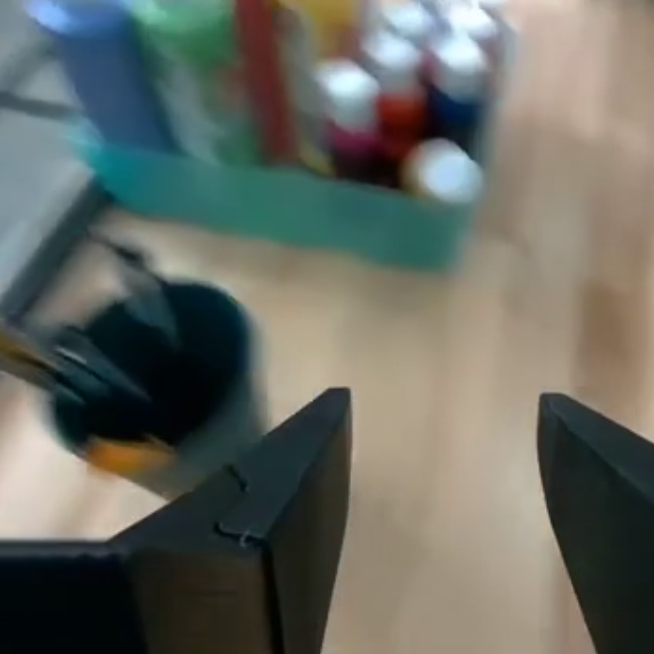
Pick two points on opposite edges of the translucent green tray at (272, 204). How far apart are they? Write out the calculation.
Actual size ≈ 23.3 cm
Edge pixels: (93, 168), (461, 240)
Size in the image = sqrt((461 - 93)^2 + (240 - 168)^2) = 375 px
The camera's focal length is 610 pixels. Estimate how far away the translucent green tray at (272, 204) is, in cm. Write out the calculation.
Depth = focal length * actual size / size in the image = 610 * 23.3 / 375 = 37.9 cm
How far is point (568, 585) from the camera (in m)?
0.281
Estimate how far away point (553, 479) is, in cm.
9.7
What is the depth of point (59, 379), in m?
0.222
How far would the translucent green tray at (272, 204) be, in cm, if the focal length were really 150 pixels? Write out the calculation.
Depth = focal length * actual size / size in the image = 150 * 23.3 / 375 = 9.3 cm
